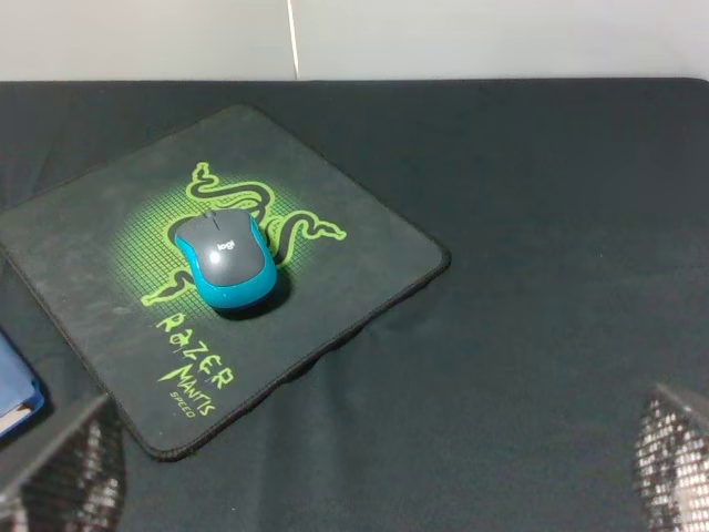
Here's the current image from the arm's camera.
Q: Judge whether the point at <576, 270> lies more than 79 centimetres away from the camera.
A: Nope
Q: The point at <377, 197> is how far from the camera? No need to be exact. Say it as you would aloud.
A: Fifty-four centimetres
Q: Any idea how far the point at <641, 84> is from the point at <409, 211>? No need to be exact. Say it as you would aloud.
A: Twenty-eight centimetres
Q: Need depth of the point at <346, 336> from the camera. No need to be exact. Say it as you would aloud.
A: Forty-five centimetres
Q: How far back from the lens is the point at <619, 50>? No need to be exact. Say it as you would aloud.
A: Sixty-three centimetres
Q: Is the point at <641, 84> in front of the point at <55, 245>, as seen from the camera?
A: Nope
Q: depth from camera for the point at <409, 211>
No need to be exact. Say it as you would aloud.
A: Fifty-three centimetres
